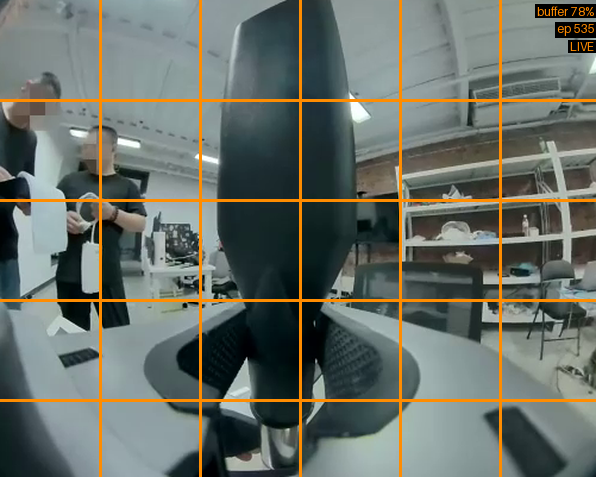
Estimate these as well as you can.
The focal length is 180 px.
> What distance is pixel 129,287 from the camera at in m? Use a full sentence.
In camera coordinates, pixel 129,287 has a depth of 2.75 metres.
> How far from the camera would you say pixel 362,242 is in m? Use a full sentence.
The distance from the camera to pixel 362,242 is 3.00 metres.
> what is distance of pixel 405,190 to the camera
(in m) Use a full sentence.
The depth of pixel 405,190 is 2.57 metres.
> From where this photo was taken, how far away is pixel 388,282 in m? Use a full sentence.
From the viewpoint of this photo, pixel 388,282 is 0.70 metres away.
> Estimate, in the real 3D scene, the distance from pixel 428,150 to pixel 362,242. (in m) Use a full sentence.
As the crow flies, pixel 428,150 to pixel 362,242 is 2.00 metres.
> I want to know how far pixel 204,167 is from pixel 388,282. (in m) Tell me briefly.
Straight-line distance, pixel 204,167 to pixel 388,282: 5.24 metres.
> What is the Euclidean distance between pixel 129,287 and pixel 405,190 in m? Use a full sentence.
The actual distance between pixel 129,287 and pixel 405,190 is close to 5.36 metres.
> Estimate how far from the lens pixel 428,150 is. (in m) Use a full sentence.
Along the camera's viewing axis, pixel 428,150 is 2.56 metres out.
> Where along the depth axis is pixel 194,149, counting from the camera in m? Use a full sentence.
In this image, the depth of pixel 194,149 is roughly 3.25 metres.
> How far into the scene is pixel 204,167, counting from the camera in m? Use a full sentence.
From the viewpoint of this photo, pixel 204,167 is 4.41 metres away.
